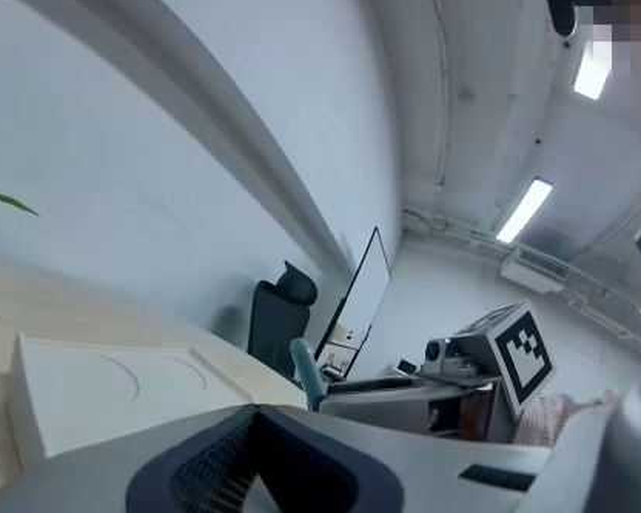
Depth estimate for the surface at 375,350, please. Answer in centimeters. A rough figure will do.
The camera is 360 centimeters from the surface at 375,350.
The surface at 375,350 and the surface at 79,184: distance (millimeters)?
3932 millimeters
